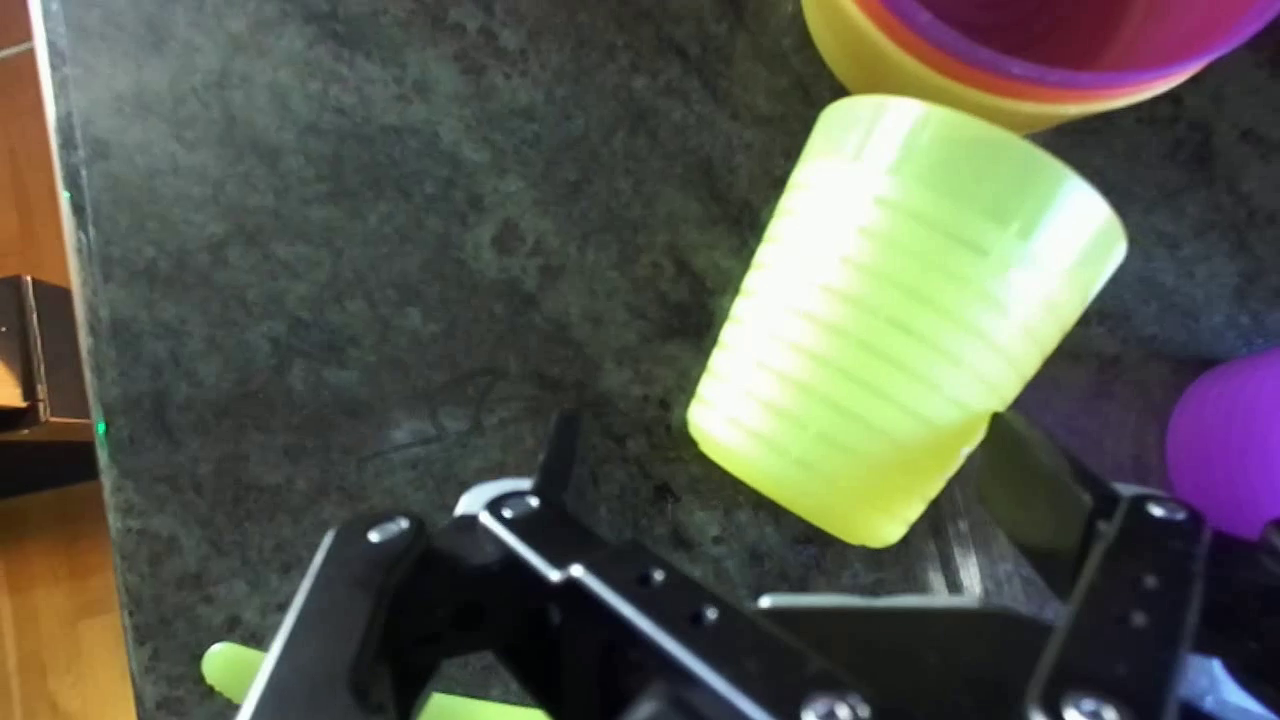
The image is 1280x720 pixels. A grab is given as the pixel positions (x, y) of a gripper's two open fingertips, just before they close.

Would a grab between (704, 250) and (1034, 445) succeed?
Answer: Yes

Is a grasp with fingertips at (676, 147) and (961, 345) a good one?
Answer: No

